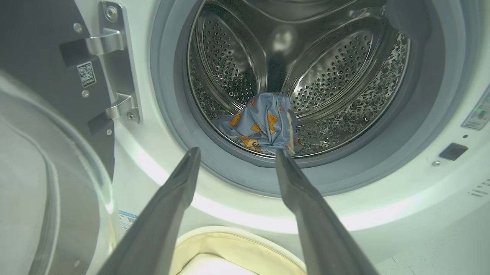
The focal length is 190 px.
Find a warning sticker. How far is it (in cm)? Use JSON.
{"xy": [85, 69], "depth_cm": 15.4}
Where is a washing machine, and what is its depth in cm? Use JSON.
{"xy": [145, 67], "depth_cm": 19.0}
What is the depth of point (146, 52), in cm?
18.0
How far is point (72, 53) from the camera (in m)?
0.14
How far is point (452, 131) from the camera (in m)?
0.19
